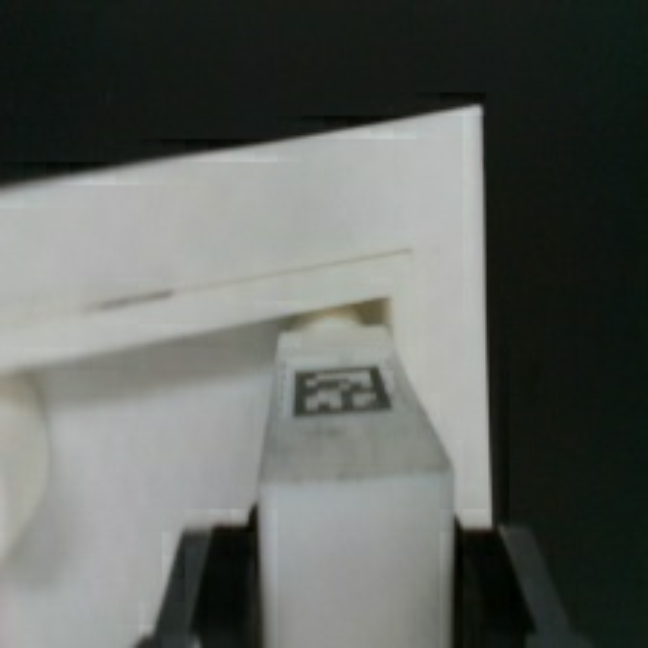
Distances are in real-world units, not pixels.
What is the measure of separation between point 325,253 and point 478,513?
0.07 meters

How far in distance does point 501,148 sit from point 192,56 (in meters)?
0.11

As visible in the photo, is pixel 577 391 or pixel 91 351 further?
pixel 577 391

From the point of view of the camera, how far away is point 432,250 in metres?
0.13

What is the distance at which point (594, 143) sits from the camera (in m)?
0.16

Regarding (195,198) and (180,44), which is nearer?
(195,198)

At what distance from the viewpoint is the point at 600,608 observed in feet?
0.58

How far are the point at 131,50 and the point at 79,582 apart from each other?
11.2 cm

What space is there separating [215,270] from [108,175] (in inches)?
1.31

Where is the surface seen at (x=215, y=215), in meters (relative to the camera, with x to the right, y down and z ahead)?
(-0.033, -0.017, 0.132)

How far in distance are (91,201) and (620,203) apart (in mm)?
171

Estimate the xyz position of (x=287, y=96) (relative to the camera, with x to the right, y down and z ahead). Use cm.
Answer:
(-1.4, -4.2, 15.4)

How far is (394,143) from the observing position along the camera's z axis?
13.0 centimetres

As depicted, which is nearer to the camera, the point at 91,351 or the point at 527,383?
the point at 91,351

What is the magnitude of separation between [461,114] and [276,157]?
53 millimetres

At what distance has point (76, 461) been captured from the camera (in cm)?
16.7

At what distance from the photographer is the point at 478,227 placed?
0.436ft

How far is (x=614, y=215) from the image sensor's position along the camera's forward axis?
0.16 meters

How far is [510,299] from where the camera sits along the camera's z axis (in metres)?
0.16

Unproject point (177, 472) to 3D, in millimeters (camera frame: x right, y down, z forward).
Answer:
(-55, 32, 168)

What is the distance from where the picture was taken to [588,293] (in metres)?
0.16
